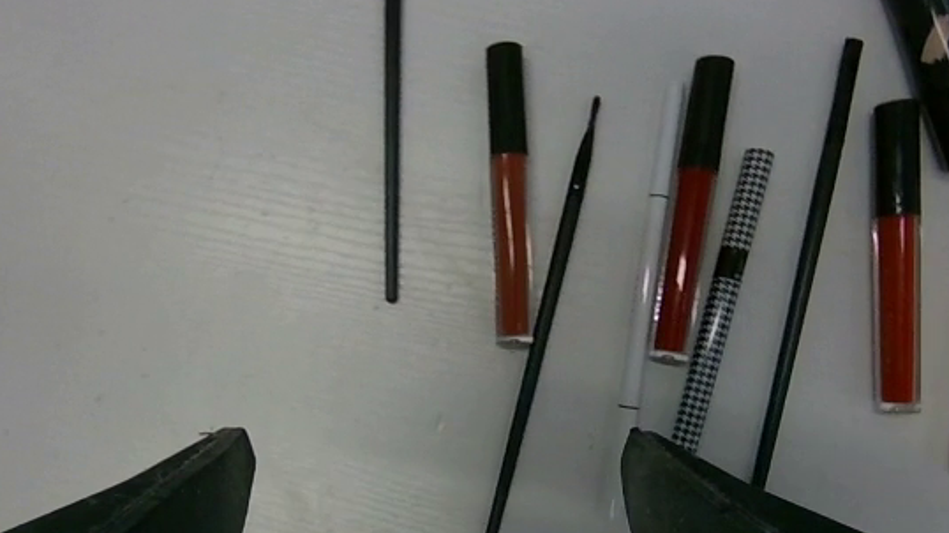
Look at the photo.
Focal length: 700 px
(1) Would at least one of these be false in the camera view: 'the black-and-white houndstooth pencil @ (754,175) is left of the gripper', 'the gripper is right of the black-and-white houndstooth pencil @ (754,175)'?
Solution: Yes
(2) Shove the thin black pencil @ (567,232) toward the black-and-white houndstooth pencil @ (754,175): does it go right or left in this picture?
Solution: Right
(3) Coming at the white pencil @ (676,94) from the side nearest the gripper: is that from the left or right in the image?
Solution: Left
(4) Gust hitting the white pencil @ (676,94) on its outward-facing side: would it move right or left in the photo?
Solution: Left
(5) Trimming the picture strip by strip from its top, does the white pencil @ (676,94) survive longer than the thin black pencil @ (567,232)?
Solution: No
(6) If a horizontal line swept up the image from its bottom edge, which would it touch first, the white pencil @ (676,94) or the black-and-white houndstooth pencil @ (754,175)?
Solution: The black-and-white houndstooth pencil
